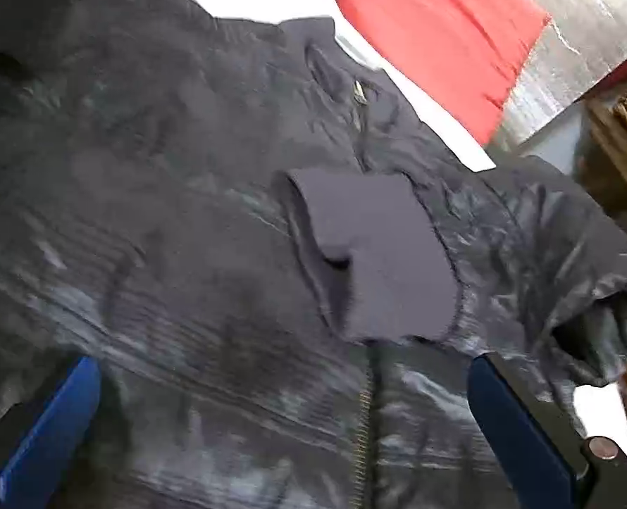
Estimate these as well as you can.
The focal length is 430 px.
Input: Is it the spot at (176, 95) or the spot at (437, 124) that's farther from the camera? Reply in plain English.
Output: The more distant is the spot at (437, 124).
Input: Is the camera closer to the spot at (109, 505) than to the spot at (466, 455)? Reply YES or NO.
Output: YES
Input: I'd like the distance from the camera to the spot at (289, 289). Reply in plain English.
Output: Depth: 6.4 inches.
